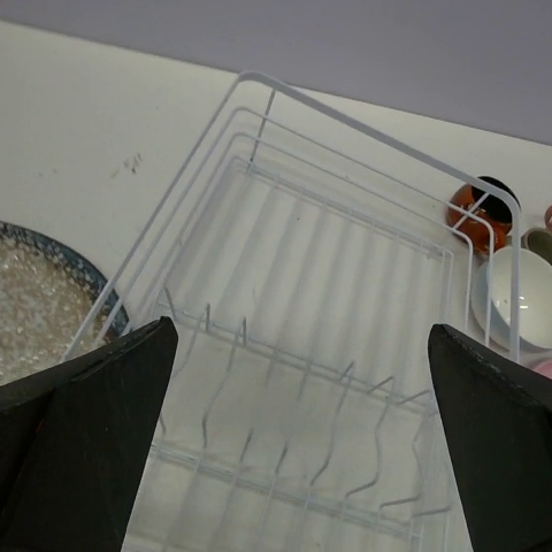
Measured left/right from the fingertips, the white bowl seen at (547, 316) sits 10.3 inches right.
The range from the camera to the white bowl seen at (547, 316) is 19.8 inches.
